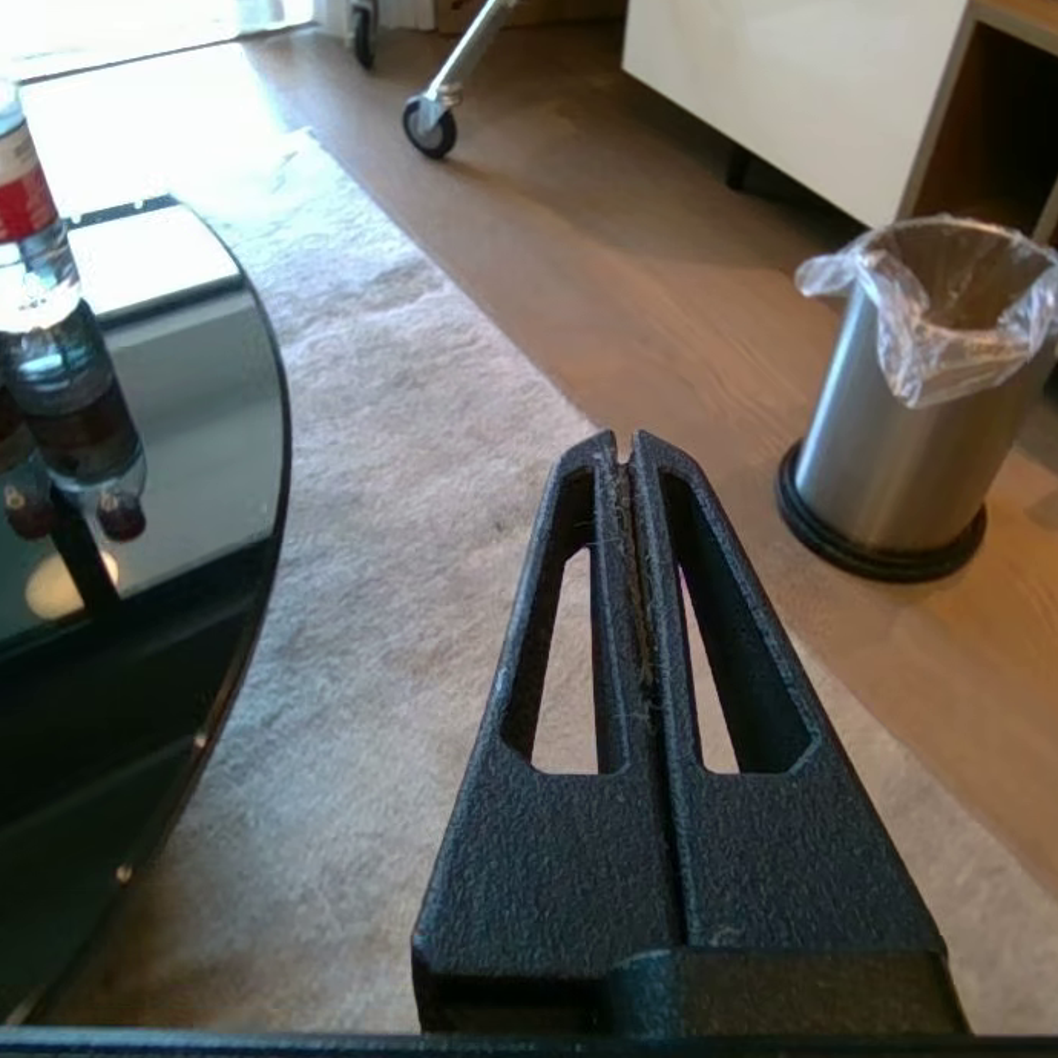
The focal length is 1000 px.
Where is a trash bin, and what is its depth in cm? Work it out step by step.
Location: (969, 296)
Endpoints: (831, 562), (981, 225)
Size in the image = √((981 − 831)² + (562 − 225)²) = 369 px
Actual size ≈ 36.3 cm
Depth = focal length × actual size / size in the image = 1000 × 36.3 / 369 = 98.4 cm
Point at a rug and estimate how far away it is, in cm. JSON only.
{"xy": [253, 945], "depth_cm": 77.7}
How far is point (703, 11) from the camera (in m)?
1.452
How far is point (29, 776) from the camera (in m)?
0.396
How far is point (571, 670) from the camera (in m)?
0.957
